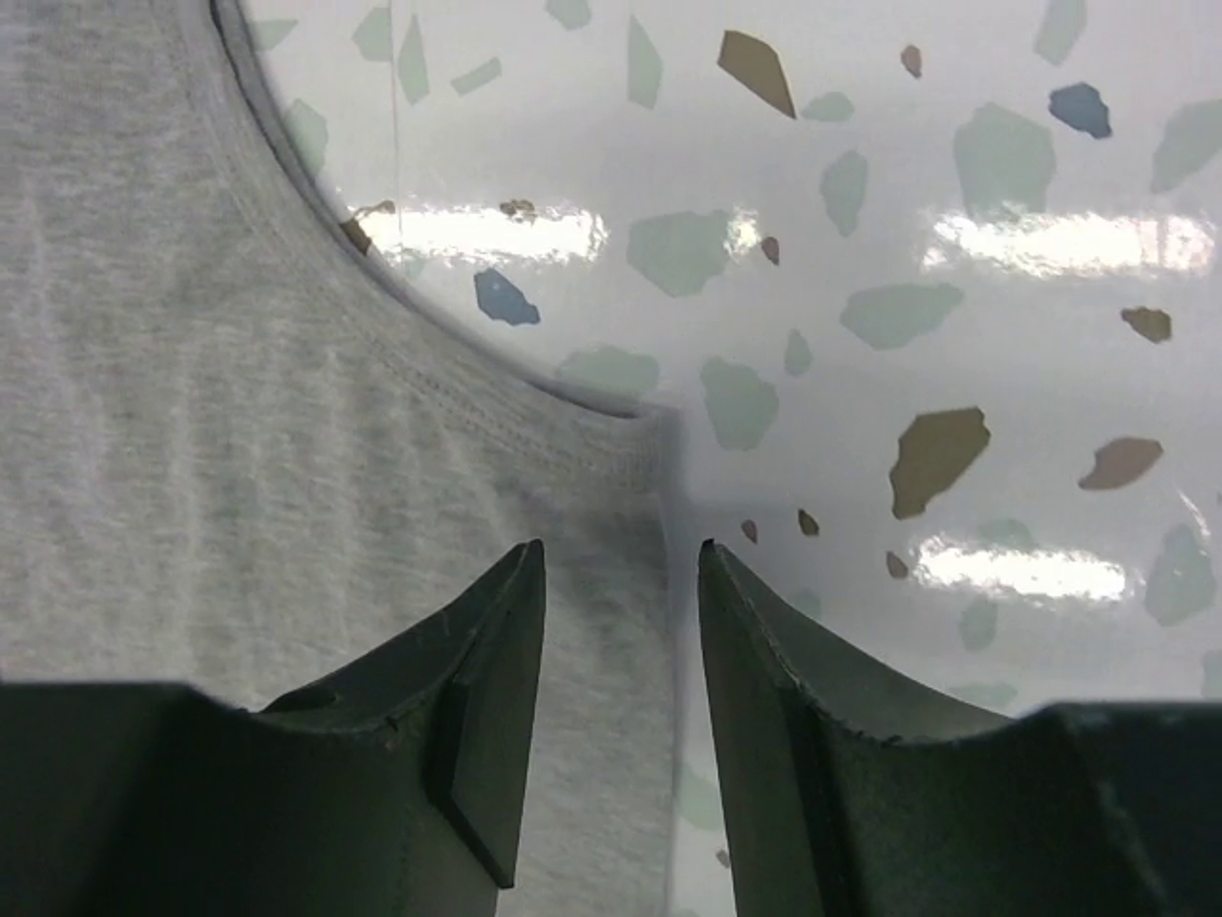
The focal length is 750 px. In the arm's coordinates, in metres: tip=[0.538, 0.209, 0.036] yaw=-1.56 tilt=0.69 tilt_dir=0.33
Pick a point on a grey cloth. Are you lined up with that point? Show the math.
Grey cloth: at (260, 467)
Going straight down, the gripper lands at: (638, 536)
Error right in the image ≈ -0.095 m
Error up in the image ≈ 0.011 m
Image right, in the arm's axes = (cos(yaw), sin(yaw)) = (cos(-1.56), sin(-1.56)) = (0.011, -1.000)
Image up, in the arm's axes = (-sin(yaw), cos(yaw)) = (1.000, 0.011)
Move = error right × image right + error up × image up = -0.095 × (0.011, -1.000) + 0.011 × (1.000, 0.011) = (0.010, 0.095) m
Target = tip + move = (0.538, 0.209) + (0.010, 0.095) = (0.548, 0.304) m
Distance to move = √(0.010² + 0.095²) = 0.096 m
Lined up (within 0.02 m)? 0.096 ≥ 0.02, so no
